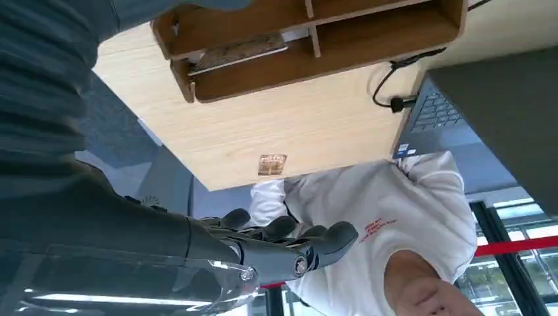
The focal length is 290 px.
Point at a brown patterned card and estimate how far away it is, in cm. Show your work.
Pixel: (272, 161)
Endpoints: (259, 164), (283, 164)
Size in pixels = 283 - 259 = 24 px
Real size: about 5.1 cm
Distance from the camera = focal length * real size / size in pixels = 290 * 5.1 / 24 = 61.6 cm
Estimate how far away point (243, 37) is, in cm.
19.0
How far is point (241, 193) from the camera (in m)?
2.382
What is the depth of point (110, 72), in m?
0.343
